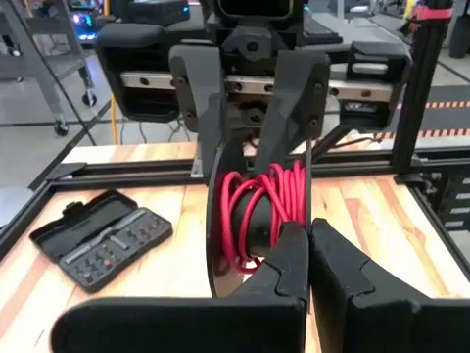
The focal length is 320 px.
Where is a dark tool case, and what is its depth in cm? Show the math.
Location: (106, 230)
Edge pixels: (59, 265), (137, 206)
Size in the image = √((137 - 59)² + (265 - 206)²) = 98 px
Real size ≈ 16.1 cm
Distance = focal length × real size / size in the image = 320 × 16.1 / 98 = 52.6 cm
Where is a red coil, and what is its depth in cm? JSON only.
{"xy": [282, 184], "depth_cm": 12.2}
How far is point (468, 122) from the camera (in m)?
2.61
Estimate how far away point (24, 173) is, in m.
2.10
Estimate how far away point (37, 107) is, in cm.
297.7
